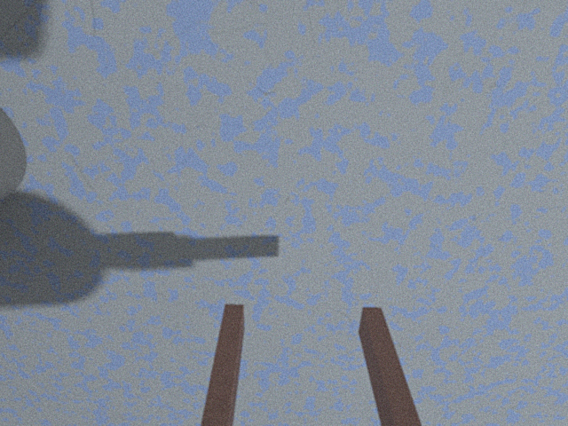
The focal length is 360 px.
Query: What's the range from the camera to the spot at pixel (3,355)? Report lengths in cm. Just the number.
Result: 21.6
Query: From the camera, how far is the spot at pixel (244,132)? Report lengths in cm. Just the number.
Result: 14.8
Query: Camera distance of the spot at pixel (337,309)? Report lengths in cm. Just the number.
Result: 19.4
Query: So how far is the spot at pixel (298,361) from the spot at pixel (3,355)? Report lengths in cm. Just the number.
Result: 17.7
Query: Between the spot at pixel (78,41) and the spot at pixel (298,361), which is further from where the shot was taken?
Result: spot at pixel (298,361)
Query: Check: the spot at pixel (136,269) nearer than 9 cm to camera? (yes/no)
Result: no
Query: Between the spot at pixel (244,132) and the spot at pixel (136,269), how far is it? Report lengths in cm. Just the number.
Result: 9.2
